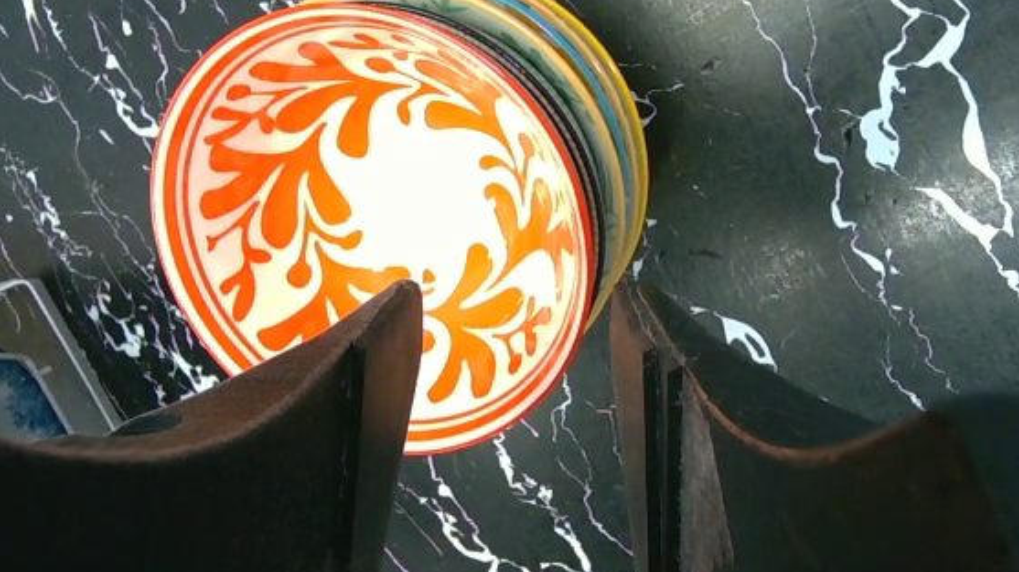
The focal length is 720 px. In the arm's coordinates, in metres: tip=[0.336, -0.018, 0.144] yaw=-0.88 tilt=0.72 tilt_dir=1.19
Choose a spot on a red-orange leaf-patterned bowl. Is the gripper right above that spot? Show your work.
Red-orange leaf-patterned bowl: at (348, 150)
Spot straight below the gripper: (565, 251)
Error right in the picture: about -0.074 m
Error up in the picture: about 0.017 m
Picture right, in the arm's axes = (cos(yaw), sin(yaw)) = (cos(-0.88), sin(-0.88)) = (0.637, -0.771)
Picture up, in the arm's axes = (-sin(yaw), cos(yaw)) = (0.771, 0.637)
Move = error right * picture right + error up * picture up = -0.074 * (0.637, -0.771) + 0.017 * (0.771, 0.637) = (-0.034, 0.068) m
Target = tip + move = (0.336, -0.018) + (-0.034, 0.068) = (0.302, 0.050) m
Distance to move = sqrt((-0.034)^2 + 0.068^2) = 0.076 m
Lined up (within 0.02 m)? 0.076 >= 0.02, so no
